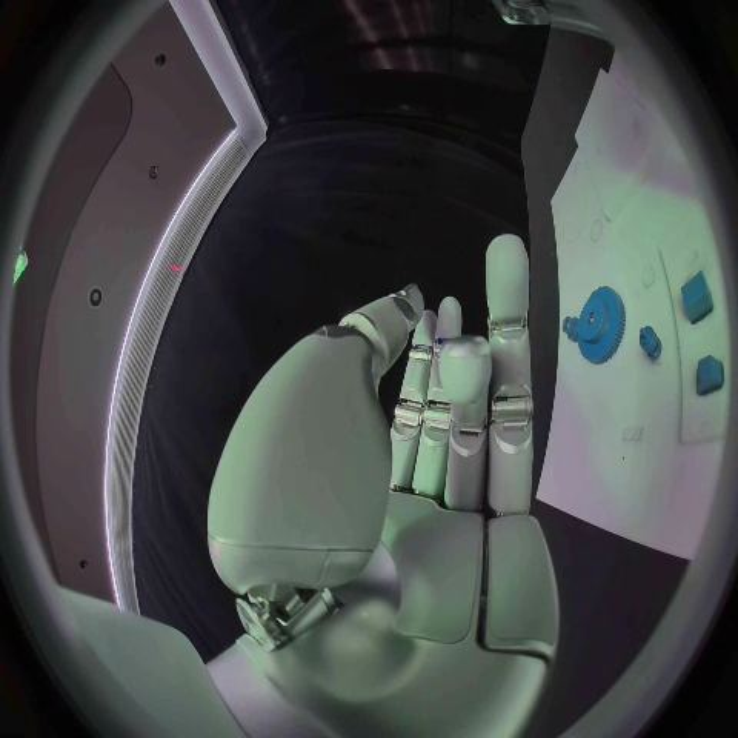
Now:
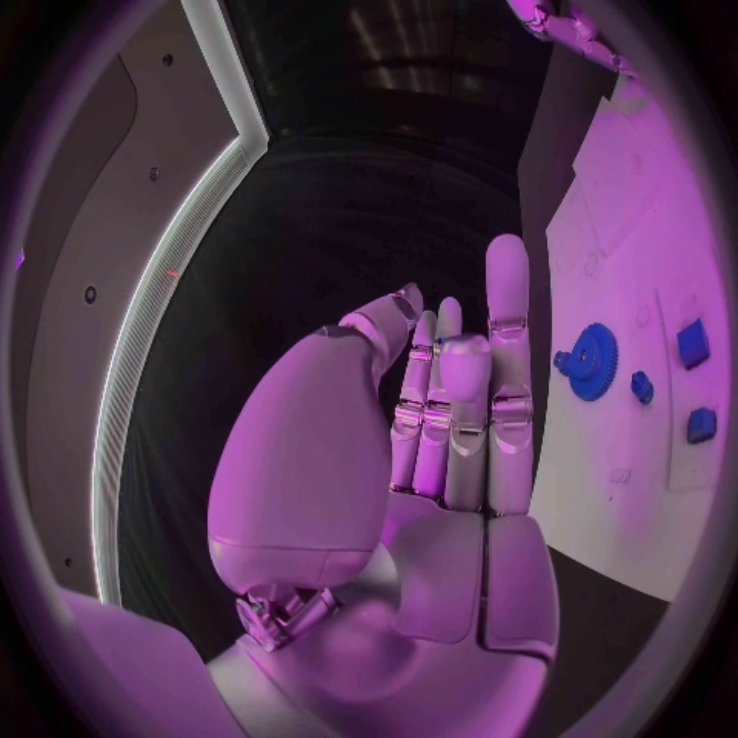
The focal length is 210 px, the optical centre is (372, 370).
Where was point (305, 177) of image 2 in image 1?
[305, 164]
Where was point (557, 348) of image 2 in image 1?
[565, 314]
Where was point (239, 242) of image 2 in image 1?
[241, 232]
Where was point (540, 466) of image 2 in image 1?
[552, 433]
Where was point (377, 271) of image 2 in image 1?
[382, 251]
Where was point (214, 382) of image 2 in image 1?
[223, 372]
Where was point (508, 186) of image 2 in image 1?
[510, 163]
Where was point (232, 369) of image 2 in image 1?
[241, 358]
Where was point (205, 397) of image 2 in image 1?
[214, 388]
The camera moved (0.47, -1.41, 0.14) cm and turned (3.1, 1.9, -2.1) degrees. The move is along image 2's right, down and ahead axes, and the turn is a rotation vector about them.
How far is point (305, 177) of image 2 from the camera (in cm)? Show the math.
Same point in image 1: (305, 164)
Lens distortion: too large to triangulate
Estimated depth ≈ 82.7 cm
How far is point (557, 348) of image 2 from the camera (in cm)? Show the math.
Same point in image 1: (565, 314)
Lens distortion: too large to triangulate
Estimated depth ≈ 21.7 cm
